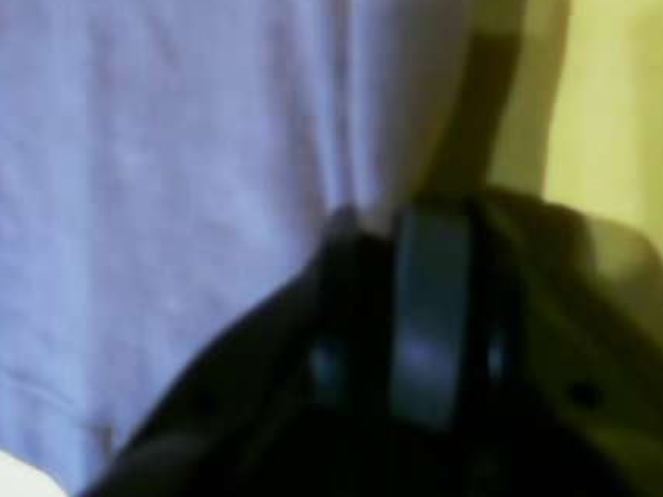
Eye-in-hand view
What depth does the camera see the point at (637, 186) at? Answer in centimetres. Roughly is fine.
Its depth is about 11 cm.
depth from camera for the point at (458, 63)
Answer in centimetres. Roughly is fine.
Depth: 12 cm.
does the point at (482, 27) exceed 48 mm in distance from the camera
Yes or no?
Yes.
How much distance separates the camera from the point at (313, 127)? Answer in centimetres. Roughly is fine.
13 cm or so.
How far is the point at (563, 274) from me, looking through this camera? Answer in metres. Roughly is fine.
Approximately 0.11 m.
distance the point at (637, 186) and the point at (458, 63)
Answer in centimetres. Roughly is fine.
They're about 3 cm apart.
